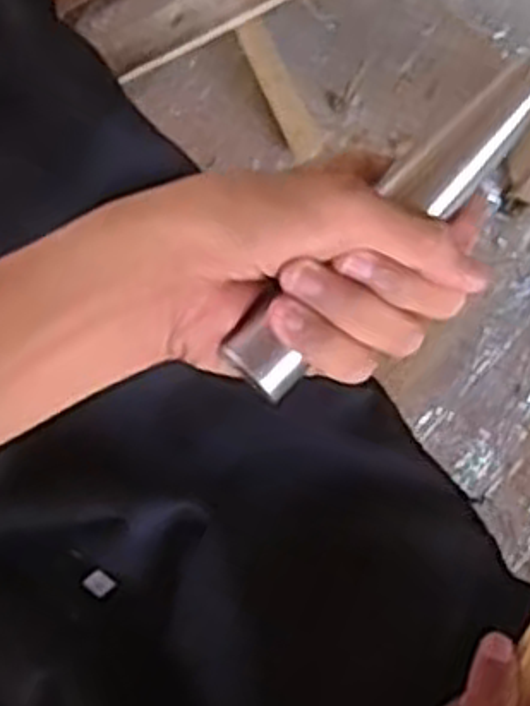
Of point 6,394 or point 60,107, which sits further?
point 60,107

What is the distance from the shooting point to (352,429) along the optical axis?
597 millimetres

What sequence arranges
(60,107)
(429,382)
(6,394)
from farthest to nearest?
(429,382) > (60,107) > (6,394)

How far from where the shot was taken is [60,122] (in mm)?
550

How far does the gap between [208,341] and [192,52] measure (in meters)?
0.403

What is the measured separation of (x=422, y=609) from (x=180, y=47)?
0.390 metres

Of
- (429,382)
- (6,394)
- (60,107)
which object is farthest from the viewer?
(429,382)

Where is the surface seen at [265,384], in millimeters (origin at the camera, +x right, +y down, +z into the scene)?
(0, 12, 425)

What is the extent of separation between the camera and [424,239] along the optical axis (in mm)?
415

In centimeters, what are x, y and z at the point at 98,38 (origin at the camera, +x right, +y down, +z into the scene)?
(-10.9, -20.6, 73.9)

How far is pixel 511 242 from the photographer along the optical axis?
768 mm

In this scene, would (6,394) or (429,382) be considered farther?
(429,382)

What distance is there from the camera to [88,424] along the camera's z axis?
559mm

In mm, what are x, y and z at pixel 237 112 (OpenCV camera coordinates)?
(-19, -165, 771)

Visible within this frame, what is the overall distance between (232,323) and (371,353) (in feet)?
0.174

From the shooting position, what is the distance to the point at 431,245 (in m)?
0.415

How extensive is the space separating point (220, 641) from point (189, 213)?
22.7 centimetres

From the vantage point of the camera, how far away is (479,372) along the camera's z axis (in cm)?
74.8

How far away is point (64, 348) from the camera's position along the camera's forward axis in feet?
1.367

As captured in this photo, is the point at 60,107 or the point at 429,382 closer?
the point at 60,107

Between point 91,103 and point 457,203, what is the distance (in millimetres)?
209

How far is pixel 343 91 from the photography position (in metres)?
0.782

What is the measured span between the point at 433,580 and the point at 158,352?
22.6 cm
